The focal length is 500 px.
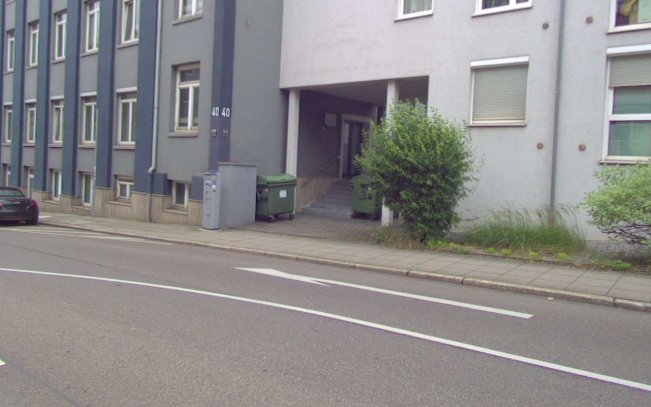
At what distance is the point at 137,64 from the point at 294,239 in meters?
9.70

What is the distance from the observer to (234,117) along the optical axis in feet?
50.1

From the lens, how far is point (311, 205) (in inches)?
723

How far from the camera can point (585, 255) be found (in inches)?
378

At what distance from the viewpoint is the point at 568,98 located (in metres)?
11.4

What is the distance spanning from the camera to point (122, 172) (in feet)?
60.4

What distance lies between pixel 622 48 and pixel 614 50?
156mm

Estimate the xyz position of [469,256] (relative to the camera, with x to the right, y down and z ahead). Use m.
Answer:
(2.79, 0.99, 9.98)

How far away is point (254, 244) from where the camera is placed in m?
11.9

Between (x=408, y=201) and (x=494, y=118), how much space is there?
137 inches

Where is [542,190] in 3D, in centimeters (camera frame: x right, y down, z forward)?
(500, -31, 1183)

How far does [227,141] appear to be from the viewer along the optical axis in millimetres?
14928

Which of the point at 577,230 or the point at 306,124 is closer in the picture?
the point at 577,230

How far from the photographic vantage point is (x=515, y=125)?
39.7 feet

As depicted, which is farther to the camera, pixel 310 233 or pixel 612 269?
pixel 310 233

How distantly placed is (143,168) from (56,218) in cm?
505

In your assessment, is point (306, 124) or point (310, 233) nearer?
point (310, 233)

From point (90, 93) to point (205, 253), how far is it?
1273cm

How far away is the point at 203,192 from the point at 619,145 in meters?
11.0

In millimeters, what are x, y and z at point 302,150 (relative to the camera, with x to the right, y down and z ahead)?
(-861, -1897, 17996)

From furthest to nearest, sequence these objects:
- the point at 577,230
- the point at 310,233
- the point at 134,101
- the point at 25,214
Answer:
the point at 134,101, the point at 25,214, the point at 310,233, the point at 577,230

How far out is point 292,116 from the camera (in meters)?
16.7

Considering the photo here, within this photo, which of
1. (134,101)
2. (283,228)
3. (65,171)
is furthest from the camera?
(65,171)
